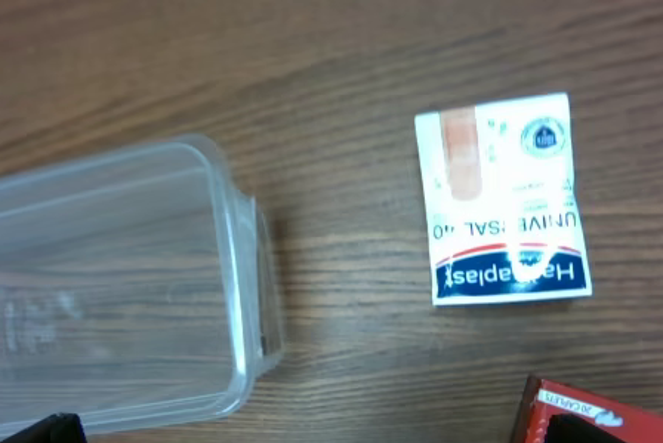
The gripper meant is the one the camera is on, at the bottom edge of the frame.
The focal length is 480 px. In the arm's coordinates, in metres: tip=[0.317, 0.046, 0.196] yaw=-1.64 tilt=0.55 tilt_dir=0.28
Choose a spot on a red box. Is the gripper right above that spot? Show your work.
Red box: pixel (657, 434)
Where the gripper would land: (375, 351)
Error right in the picture ~ 0.139 m
Error up in the picture ~ -0.033 m
Picture right, in the arm's axes = (cos(yaw), sin(yaw)) = (cos(-1.64), sin(-1.64)) = (-0.069, -0.998)
Picture up, in the arm's axes = (-sin(yaw), cos(yaw)) = (0.998, -0.069)
Move = error right * picture right + error up * picture up = 0.139 * (-0.069, -0.998) + (-0.033) * (0.998, -0.069) = (-0.043, -0.136) m
Target = tip + move = (0.317, 0.046) + (-0.043, -0.136) = (0.274, -0.090) m
Length of the move = sqrt((-0.043)**2 + (-0.136)**2) = 0.143 m
Lined up (within 0.02 m)? 0.143 >= 0.02, so no
